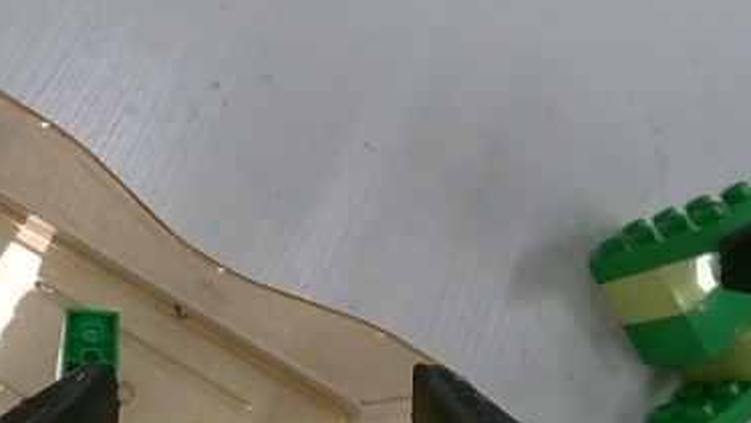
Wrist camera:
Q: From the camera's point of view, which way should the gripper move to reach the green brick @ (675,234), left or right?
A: right
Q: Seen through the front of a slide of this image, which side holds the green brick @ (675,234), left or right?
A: right
